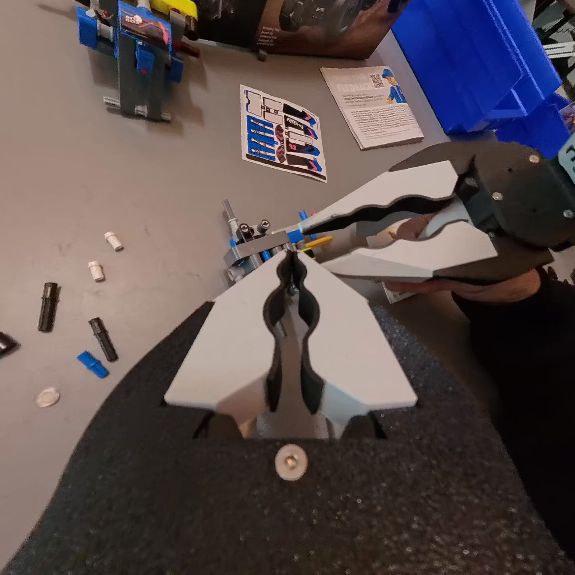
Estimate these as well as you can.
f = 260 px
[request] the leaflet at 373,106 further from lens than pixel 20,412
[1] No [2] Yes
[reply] 2
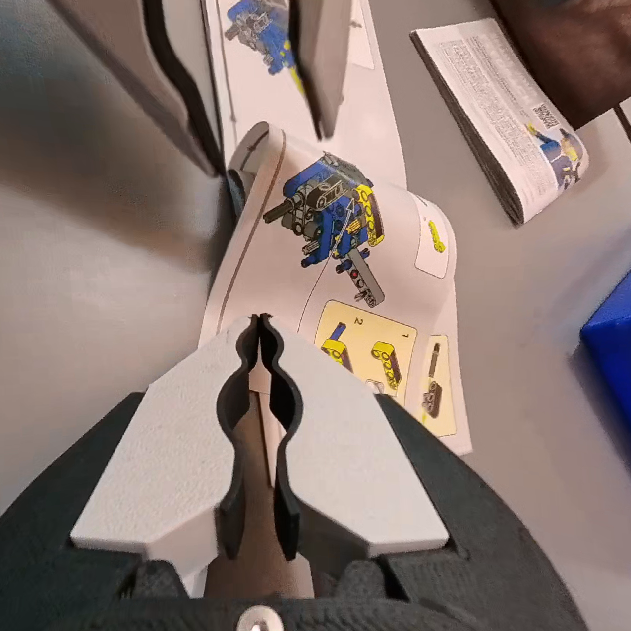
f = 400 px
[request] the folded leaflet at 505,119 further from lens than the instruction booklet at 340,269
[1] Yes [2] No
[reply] 1
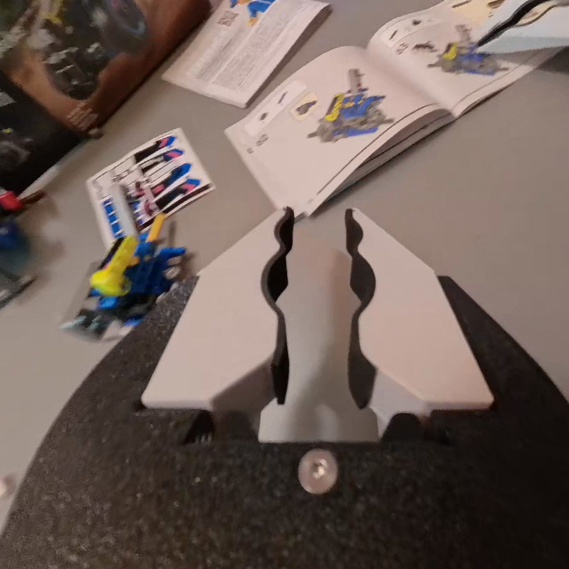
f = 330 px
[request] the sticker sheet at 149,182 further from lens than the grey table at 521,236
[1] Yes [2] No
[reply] 1
